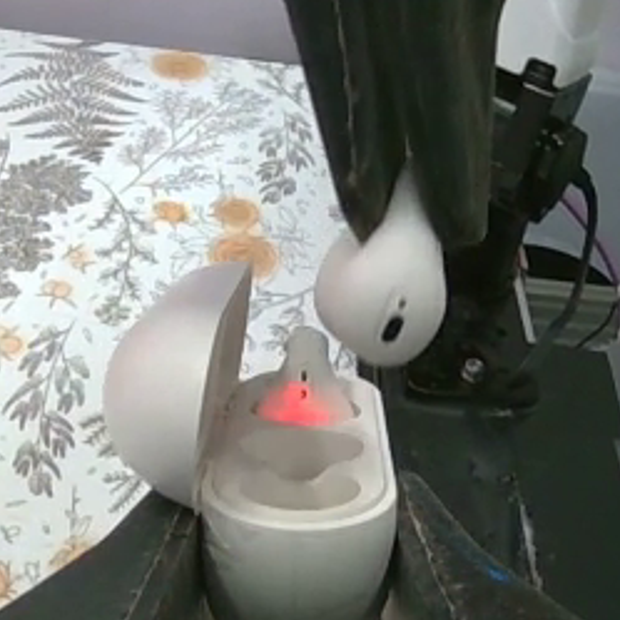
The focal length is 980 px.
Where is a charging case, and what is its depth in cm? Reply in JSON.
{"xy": [292, 499], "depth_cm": 11.3}
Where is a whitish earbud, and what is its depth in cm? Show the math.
Location: (382, 285)
Edge pixels: (338, 338), (437, 236)
Span in the image = sqrt((437 - 338)**2 + (338 - 236)**2) = 142 px
True span ~ 1.6 cm
Distance = focal length * true span / span in the image = 980 * 1.6 / 142 = 11.0 cm
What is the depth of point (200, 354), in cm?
11.1
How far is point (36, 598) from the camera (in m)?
0.093
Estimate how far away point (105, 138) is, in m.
0.623
